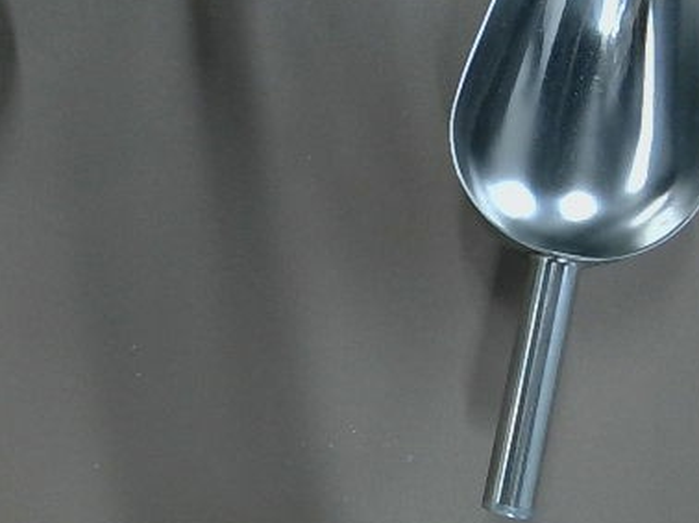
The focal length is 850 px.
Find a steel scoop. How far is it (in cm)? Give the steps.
Location: (592, 111)
Edge pixels: (479, 211), (698, 211)
Span in pixels = 698 − 479 = 219 px
Real span ≈ 7.7 cm
Depth = focal length × real span ÷ span in pixels = 850 × 7.7 ÷ 219 = 29.9 cm
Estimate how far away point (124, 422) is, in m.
0.367
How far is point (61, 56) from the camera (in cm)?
36.5
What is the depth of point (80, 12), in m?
0.363
